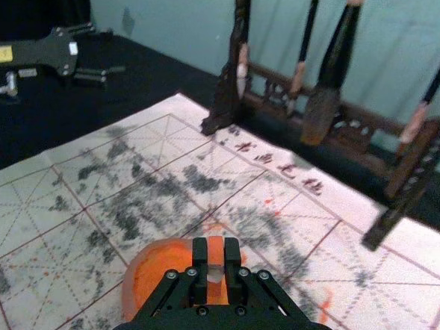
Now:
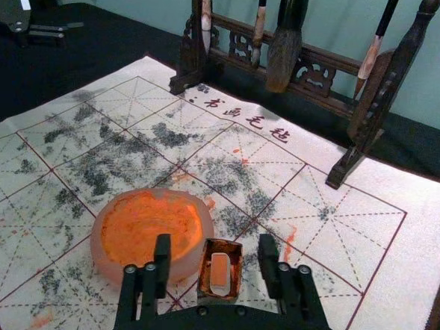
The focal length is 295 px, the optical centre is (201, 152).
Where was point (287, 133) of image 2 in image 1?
[320, 184]
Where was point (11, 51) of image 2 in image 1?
[50, 83]
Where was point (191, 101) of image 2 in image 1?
[222, 143]
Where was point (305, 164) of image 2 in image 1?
[339, 221]
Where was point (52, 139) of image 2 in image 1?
[86, 175]
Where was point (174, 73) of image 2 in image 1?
[206, 114]
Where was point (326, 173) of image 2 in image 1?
[361, 232]
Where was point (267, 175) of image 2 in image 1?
[299, 230]
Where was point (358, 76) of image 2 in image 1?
[401, 139]
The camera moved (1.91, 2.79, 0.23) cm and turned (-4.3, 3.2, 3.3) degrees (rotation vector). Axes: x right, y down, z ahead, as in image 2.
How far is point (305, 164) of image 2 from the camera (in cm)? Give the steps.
Match in image 1: (339, 221)
Lens distortion: small
Without the rotation = (339, 221) rotated by (4.3, -3.2, -3.3) degrees = (321, 189)
Parallax in y = 189 − 164 = 25 px
Pixels from centre = 189 − 152 = 37 px
Depth = (focal length × move down − pixels from centre × move ahead) / parallax = (295 × 2.79 − 37 × 0.23) / 25 = (823.05 − 8.51) / 25 = 814.54 / 25 = 32.6 cm
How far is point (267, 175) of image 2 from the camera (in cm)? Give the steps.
Match in image 1: (299, 230)
Lens distortion: small
Without the rotation = (299, 230) rotated by (4.3, -3.2, -3.3) degrees = (283, 201)
Parallax in y = 201 − 175 = 26 px
Pixels from centre = 201 − 152 = 49 px
Depth = (focal length × move down − pixels from centre × move ahead) / parallax = (295 × 2.79 − 49 × 0.23) / 26 = (823.05 − 11.27) / 26 = 811.78 / 26 = 31.2 cm
